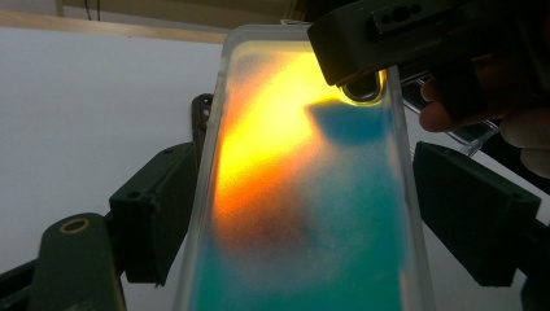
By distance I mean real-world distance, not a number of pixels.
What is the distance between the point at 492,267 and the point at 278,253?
55 mm

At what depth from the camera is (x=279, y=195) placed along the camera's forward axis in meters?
0.087

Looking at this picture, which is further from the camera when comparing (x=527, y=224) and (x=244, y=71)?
(x=244, y=71)

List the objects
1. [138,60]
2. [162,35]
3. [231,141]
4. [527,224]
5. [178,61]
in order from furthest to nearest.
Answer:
1. [162,35]
2. [178,61]
3. [138,60]
4. [231,141]
5. [527,224]

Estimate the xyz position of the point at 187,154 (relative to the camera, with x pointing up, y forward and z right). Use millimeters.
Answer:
(0, 89, -28)

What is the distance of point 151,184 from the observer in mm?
71

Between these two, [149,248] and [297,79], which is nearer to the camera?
[149,248]

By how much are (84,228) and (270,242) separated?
0.047m

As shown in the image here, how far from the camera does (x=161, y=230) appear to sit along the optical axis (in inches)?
2.82

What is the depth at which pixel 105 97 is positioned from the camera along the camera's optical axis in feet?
0.813

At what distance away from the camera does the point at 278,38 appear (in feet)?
0.363

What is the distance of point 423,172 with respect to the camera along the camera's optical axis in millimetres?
90

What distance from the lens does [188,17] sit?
154.3cm

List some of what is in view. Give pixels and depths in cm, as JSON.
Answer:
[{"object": "phone case", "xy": [311, 188], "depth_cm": 8.7}]

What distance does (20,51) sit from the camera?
0.856ft

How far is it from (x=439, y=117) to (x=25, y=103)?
0.974 feet

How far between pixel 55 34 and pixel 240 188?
345 millimetres

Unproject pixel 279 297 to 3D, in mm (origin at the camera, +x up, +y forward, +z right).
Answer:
(-39, 76, 1)
